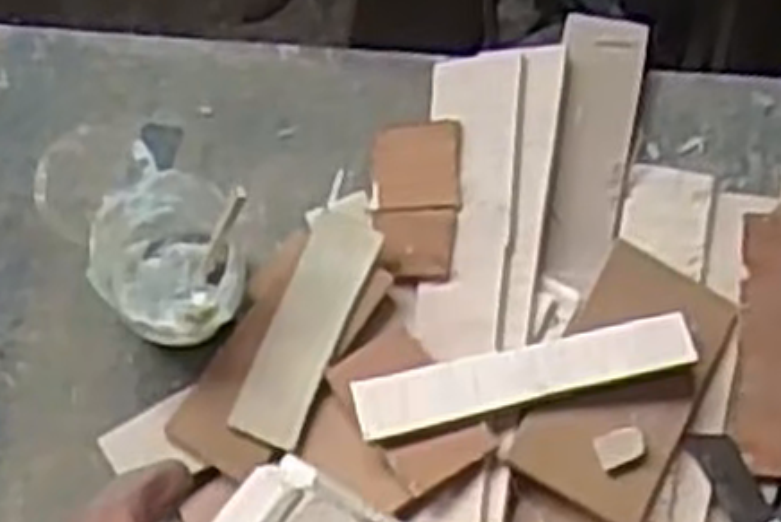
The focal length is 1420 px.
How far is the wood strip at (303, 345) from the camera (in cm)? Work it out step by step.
Edges: (356, 213), (257, 440)
Physical span ≈ 10.7 cm
Apparent span = √((356 − 257)² + (440 − 213)²) = 248 px
Distance from the camera = focal length × physical span / apparent span = 1420 × 10.7 / 248 = 61.3 cm
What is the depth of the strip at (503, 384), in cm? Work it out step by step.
Edges: (355, 414), (691, 338)
Physical span ≈ 14.4 cm
Apparent span = √((691 − 355)² + (414 − 338)²) = 344 px
Distance from the camera = focal length × physical span / apparent span = 1420 × 14.4 / 344 = 59.4 cm
